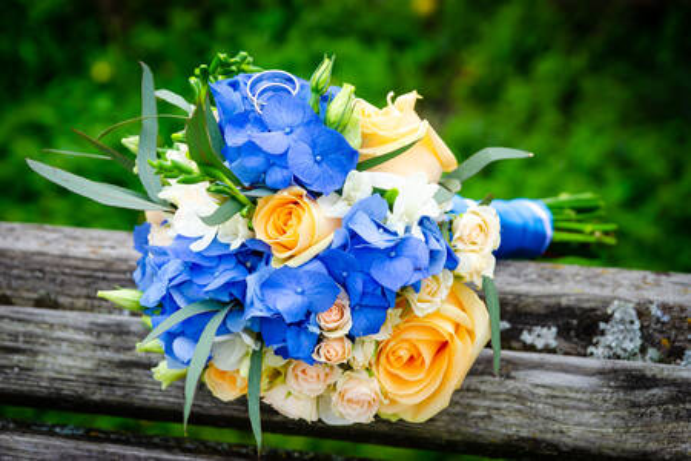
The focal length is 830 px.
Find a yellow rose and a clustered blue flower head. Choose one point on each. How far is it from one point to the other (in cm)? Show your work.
Yellow rose: at (432, 355), depth ≈ 38.9 cm
Clustered blue flower head: at (280, 134), depth ≈ 35.8 cm
Offset in the image plane ≈ 12.2 cm
Depth offset = 38.9 − 35.8 = 3.1 cm
Distance = √(offset in the image plane² + depth offset²) = √(12.2² + 3.1²) = 12.6 cm
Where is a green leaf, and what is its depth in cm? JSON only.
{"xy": [95, 189], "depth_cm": 38.7}
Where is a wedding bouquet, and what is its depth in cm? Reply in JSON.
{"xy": [304, 246], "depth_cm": 36.1}
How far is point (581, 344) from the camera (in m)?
0.47
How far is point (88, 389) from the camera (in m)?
0.47
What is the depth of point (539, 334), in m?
0.48
